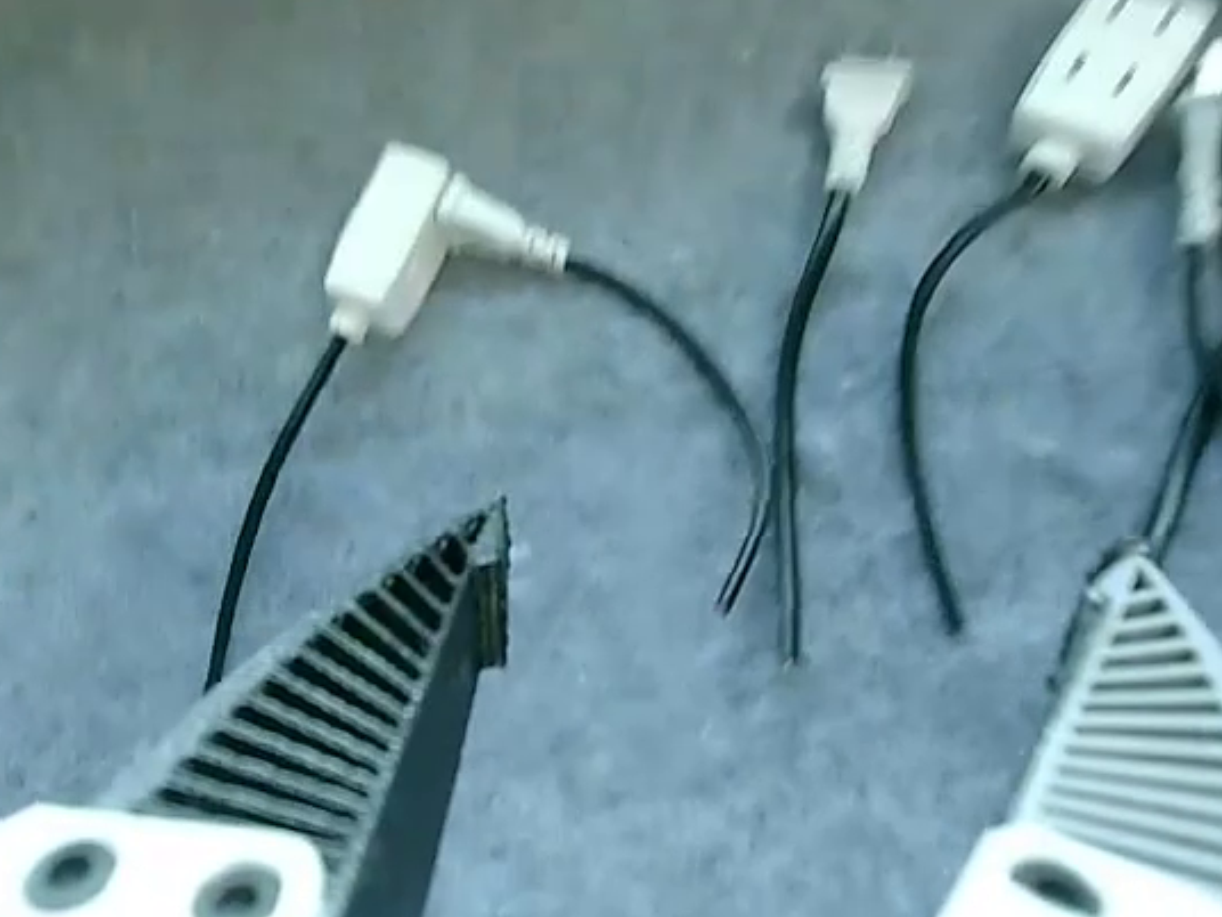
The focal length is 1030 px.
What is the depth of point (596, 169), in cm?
30.0
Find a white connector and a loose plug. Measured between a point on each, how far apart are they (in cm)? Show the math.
White connector: pixel (393, 242), depth ≈ 27.8 cm
Loose plug: pixel (862, 103), depth ≈ 27.4 cm
Difference in the image plane ≈ 13.0 cm
Depth difference = 27.8 - 27.4 = 0.4 cm
Distance = √(difference in the image plane² + depth difference²) = √(13.0² + 0.4²) = 13.0 cm
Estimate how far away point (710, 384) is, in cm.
26.3
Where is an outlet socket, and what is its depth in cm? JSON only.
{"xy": [1118, 60], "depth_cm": 24.9}
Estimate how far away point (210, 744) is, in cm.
9.0
